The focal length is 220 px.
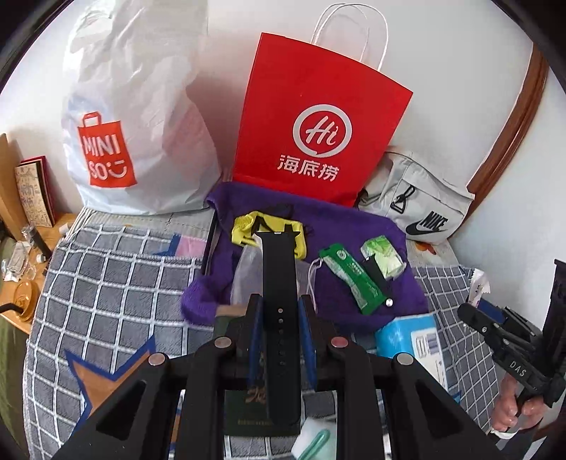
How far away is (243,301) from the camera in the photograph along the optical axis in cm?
24.3

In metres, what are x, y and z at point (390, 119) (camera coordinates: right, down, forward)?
(0.162, -0.185, 0.249)

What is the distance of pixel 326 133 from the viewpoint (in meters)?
0.271

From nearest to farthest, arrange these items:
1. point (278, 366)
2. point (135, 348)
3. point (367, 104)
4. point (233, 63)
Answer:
point (278, 366)
point (135, 348)
point (367, 104)
point (233, 63)

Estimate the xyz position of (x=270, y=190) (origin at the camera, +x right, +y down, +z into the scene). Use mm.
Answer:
(-15, -88, 339)

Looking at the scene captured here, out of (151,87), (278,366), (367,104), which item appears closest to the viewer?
(278,366)

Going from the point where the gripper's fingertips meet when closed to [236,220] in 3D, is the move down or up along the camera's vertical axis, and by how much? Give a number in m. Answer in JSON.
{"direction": "up", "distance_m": 0.071}

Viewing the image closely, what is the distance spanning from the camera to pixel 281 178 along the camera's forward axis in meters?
0.332

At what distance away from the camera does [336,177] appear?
0.332 metres

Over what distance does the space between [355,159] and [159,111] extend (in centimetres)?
27.8

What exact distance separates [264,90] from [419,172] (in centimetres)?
31.2

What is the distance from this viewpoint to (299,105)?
0.781ft

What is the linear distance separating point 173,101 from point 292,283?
0.202 m

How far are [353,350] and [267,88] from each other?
0.918 ft

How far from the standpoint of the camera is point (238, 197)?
32.8 cm

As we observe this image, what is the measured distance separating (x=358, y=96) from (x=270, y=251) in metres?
0.246

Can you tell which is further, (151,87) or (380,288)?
(380,288)

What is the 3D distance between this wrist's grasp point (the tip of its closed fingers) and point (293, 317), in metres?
0.019

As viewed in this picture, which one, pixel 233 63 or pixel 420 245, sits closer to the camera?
pixel 233 63

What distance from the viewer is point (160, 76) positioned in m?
0.133

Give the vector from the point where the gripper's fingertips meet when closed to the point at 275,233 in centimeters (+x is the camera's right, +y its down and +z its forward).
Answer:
(-0.3, -4.3, 1.1)

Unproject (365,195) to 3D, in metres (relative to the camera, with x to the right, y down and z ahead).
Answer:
(0.167, -0.099, 0.395)

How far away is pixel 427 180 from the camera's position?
0.342m

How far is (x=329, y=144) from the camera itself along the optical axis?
0.935ft

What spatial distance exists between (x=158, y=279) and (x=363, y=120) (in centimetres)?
34.6

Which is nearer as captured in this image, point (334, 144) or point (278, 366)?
point (278, 366)

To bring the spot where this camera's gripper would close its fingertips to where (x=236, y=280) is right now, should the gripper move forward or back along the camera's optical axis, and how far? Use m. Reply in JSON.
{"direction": "forward", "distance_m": 0.127}
